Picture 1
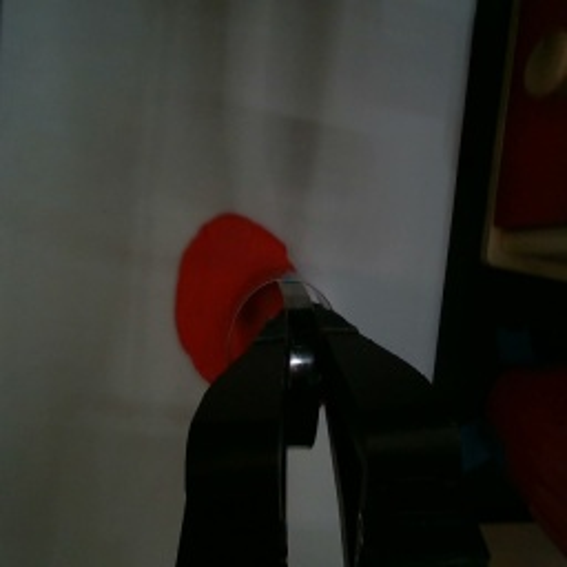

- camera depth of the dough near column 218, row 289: 208 millimetres
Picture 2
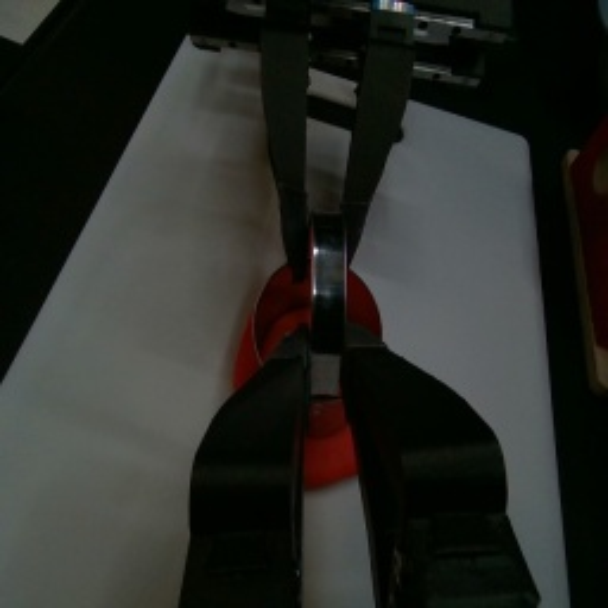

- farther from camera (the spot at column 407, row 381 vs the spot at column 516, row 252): The spot at column 516, row 252
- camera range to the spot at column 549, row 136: 291 millimetres
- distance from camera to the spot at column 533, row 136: 290 millimetres
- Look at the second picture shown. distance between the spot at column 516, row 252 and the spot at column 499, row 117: 102 millimetres
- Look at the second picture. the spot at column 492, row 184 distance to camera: 263 millimetres
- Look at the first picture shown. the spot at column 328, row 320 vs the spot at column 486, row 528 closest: The spot at column 328, row 320
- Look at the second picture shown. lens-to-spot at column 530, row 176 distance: 271 millimetres
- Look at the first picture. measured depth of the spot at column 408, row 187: 224 millimetres
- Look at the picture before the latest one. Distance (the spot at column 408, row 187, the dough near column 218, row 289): 131 millimetres
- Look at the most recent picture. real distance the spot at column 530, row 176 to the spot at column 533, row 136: 37 millimetres
